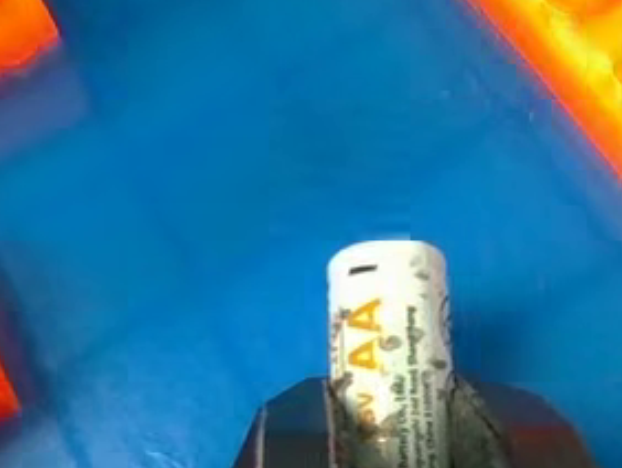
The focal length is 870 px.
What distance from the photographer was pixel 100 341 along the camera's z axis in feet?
0.407

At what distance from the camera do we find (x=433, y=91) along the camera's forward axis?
0.139m

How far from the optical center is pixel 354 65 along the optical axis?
0.144 m

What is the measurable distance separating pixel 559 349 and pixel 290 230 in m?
0.042

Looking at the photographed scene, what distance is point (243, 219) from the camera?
131 millimetres

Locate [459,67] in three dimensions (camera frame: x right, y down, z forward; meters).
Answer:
(0.023, -0.025, 0.141)

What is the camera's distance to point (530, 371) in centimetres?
11.5

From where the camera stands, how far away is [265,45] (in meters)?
0.148

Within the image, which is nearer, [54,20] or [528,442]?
[528,442]

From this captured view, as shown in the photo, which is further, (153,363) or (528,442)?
(153,363)

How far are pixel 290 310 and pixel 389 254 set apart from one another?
0.029m

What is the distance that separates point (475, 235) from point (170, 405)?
0.049 m

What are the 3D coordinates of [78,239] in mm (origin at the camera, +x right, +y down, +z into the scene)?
(-36, 1, 133)

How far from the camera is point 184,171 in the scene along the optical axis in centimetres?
13.7

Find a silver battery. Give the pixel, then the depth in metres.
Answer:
(389, 413), 0.089 metres

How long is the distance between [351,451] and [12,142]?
85 mm

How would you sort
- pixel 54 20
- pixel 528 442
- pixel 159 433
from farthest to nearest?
pixel 54 20, pixel 159 433, pixel 528 442

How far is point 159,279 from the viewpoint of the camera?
0.420 ft
